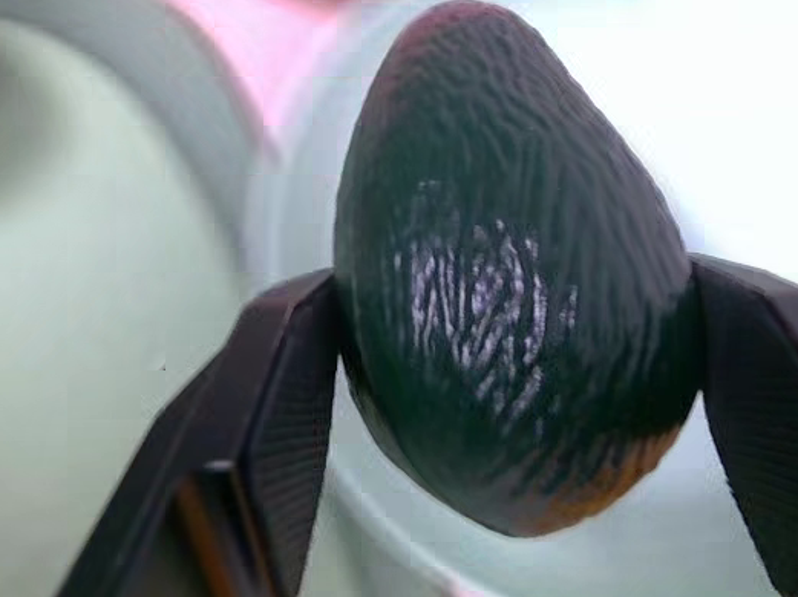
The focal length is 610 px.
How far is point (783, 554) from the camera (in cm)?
7.1
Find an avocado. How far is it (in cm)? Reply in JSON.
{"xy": [506, 264], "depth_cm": 7.6}
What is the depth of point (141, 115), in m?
0.173
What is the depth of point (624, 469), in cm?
8.0
